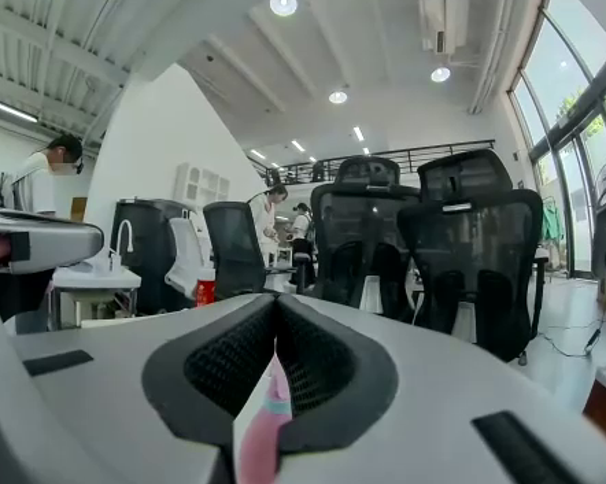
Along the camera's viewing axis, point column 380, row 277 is 0.9 m out.
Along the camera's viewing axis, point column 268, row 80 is 4.8 m out.
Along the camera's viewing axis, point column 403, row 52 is 3.2 m out.
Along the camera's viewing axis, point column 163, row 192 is 2.4 m out.
